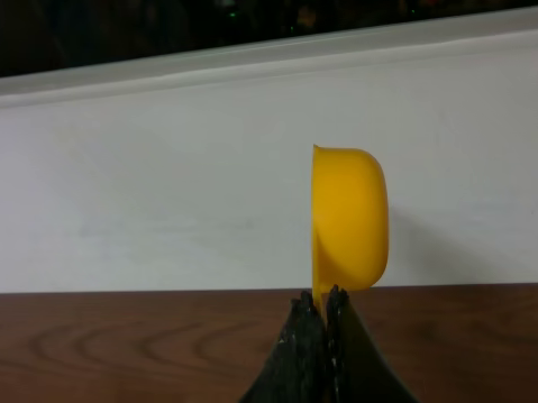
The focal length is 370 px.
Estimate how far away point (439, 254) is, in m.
0.538
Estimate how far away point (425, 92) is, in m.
0.403
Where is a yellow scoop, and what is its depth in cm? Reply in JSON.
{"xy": [349, 202], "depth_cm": 10.2}
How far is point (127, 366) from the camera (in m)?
0.531
